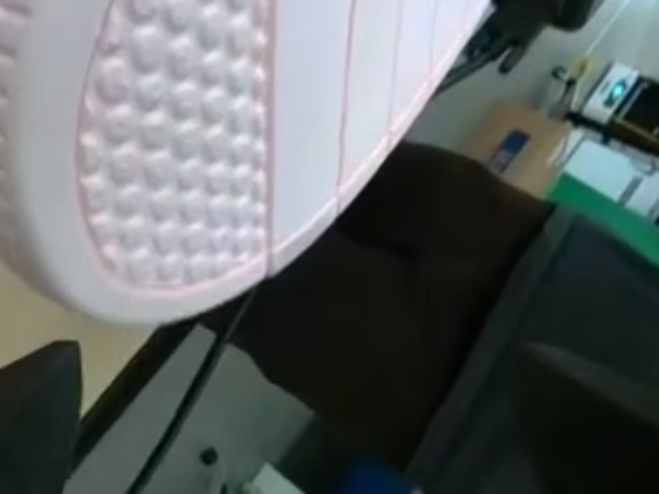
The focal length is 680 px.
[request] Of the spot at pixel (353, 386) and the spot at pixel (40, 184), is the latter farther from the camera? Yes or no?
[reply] no
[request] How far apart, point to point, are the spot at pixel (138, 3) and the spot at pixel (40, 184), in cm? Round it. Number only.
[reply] 3
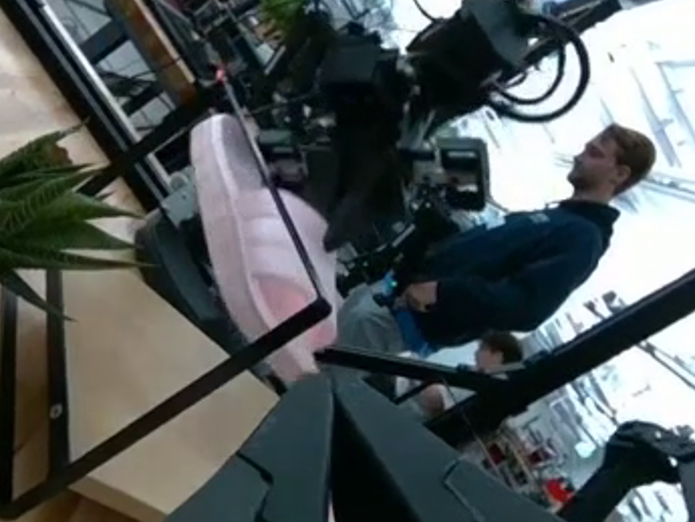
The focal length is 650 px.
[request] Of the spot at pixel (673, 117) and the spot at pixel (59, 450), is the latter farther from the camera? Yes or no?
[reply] no
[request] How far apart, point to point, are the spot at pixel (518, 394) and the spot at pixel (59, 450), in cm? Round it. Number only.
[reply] 63
